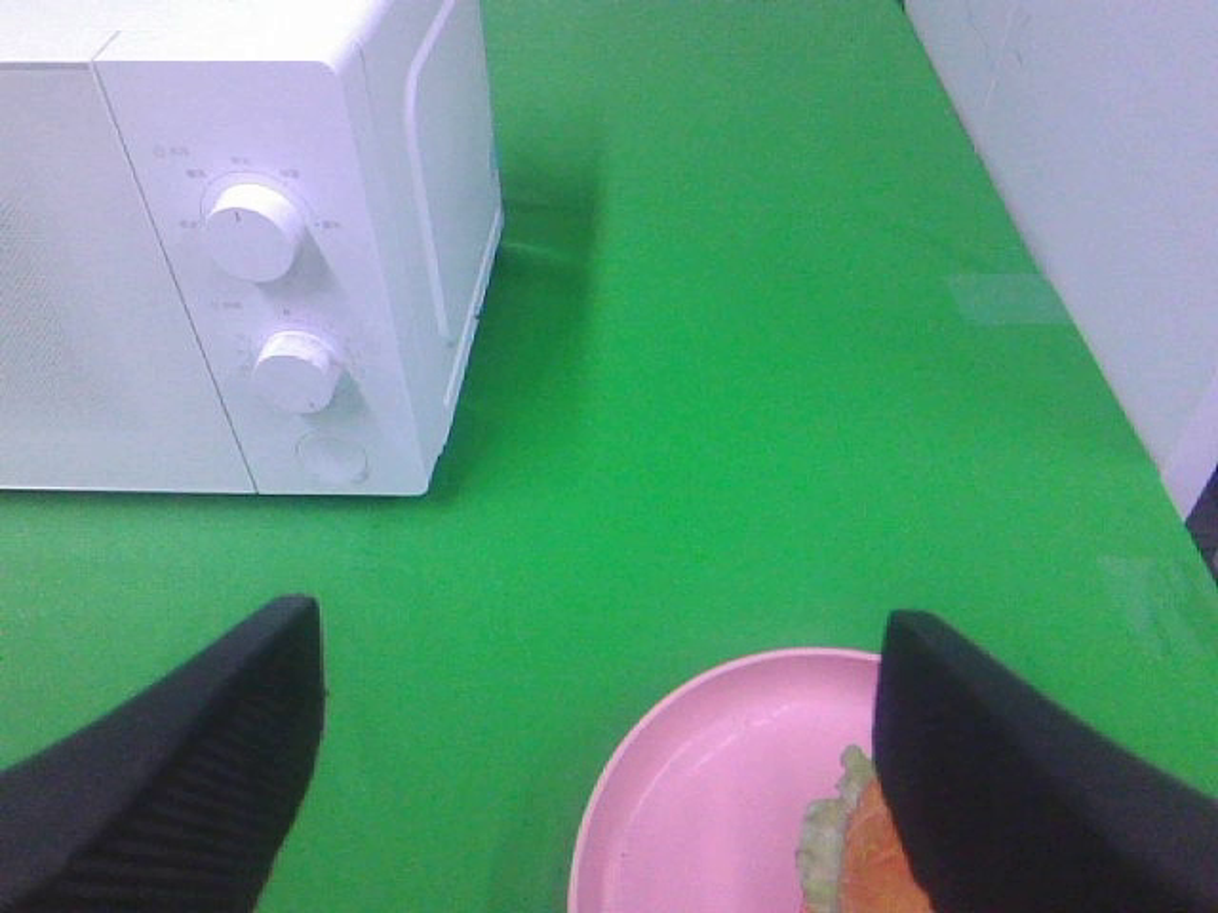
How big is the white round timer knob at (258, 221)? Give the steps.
Real size: about 4.0 cm
Endpoints: (232, 275), (274, 190)
Size in pixels = sqrt((274 - 232)^2 + (275 - 190)^2) = 95 px
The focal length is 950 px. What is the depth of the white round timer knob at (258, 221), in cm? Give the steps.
Depth = focal length * real size / size in pixels = 950 * 4.0 / 95 = 40.0 cm
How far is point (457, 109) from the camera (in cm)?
54.9
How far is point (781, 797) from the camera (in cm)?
39.0
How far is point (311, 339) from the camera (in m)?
0.434
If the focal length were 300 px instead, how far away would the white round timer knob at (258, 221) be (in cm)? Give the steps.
Depth = focal length * real size / size in pixels = 300 * 4.0 / 95 = 12.6 cm
